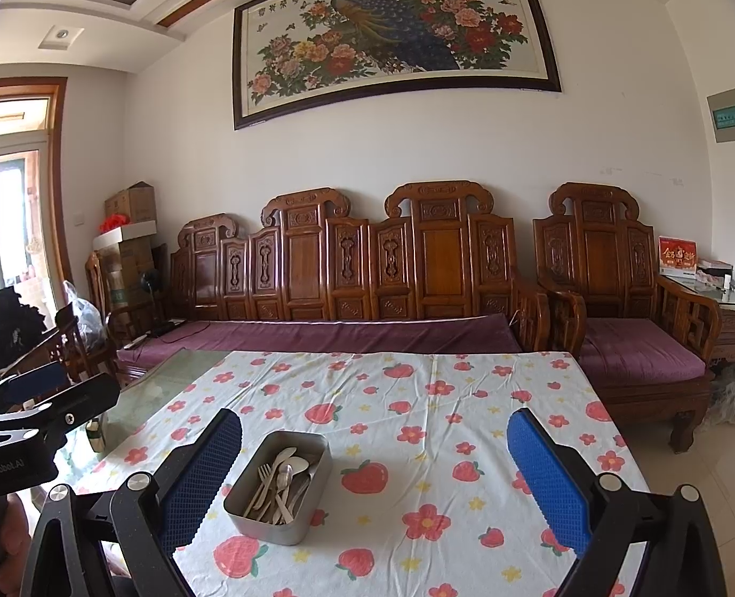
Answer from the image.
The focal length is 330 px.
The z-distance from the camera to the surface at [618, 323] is 117.2cm.
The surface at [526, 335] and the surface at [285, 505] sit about 101.0cm from each other.
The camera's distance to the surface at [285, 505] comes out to 43.3cm.
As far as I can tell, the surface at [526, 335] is 111.5cm from the camera.
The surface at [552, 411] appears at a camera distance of 59.0cm.
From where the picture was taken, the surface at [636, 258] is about 122.5cm away.
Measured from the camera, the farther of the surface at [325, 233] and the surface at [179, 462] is the surface at [325, 233].
